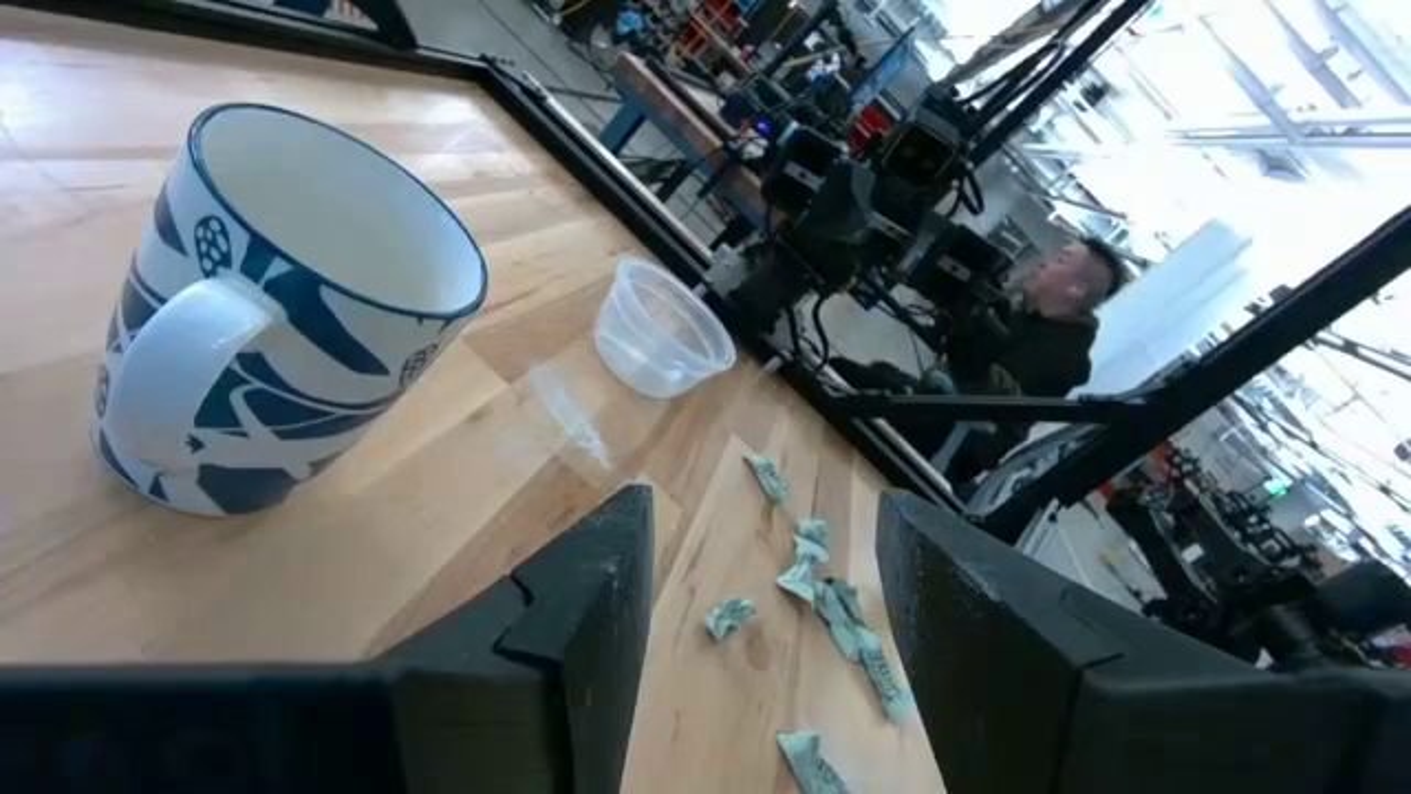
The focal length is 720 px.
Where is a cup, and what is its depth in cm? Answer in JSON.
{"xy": [305, 283], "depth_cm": 17.3}
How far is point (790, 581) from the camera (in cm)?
45.6
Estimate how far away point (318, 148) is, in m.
0.22
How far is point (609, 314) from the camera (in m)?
0.49
